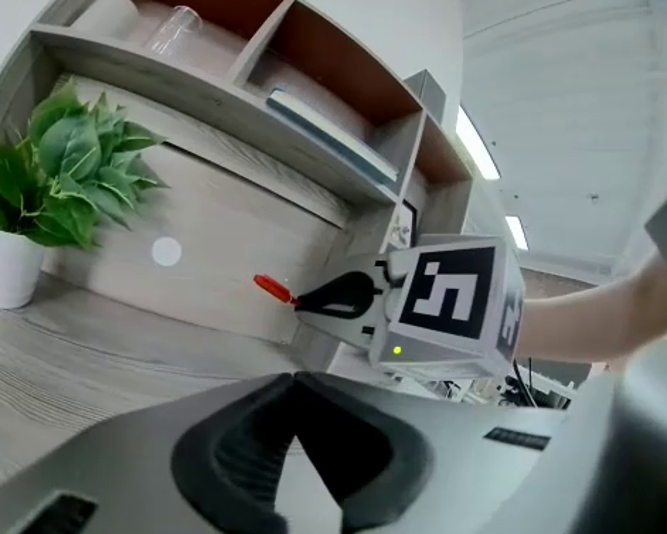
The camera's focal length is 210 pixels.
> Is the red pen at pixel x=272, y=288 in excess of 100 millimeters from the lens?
Yep
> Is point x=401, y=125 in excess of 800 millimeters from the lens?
Nope
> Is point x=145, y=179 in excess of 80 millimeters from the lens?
Yep
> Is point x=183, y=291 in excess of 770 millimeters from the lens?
Nope
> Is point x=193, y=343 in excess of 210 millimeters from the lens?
Yep
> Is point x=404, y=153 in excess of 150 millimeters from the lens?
Yep
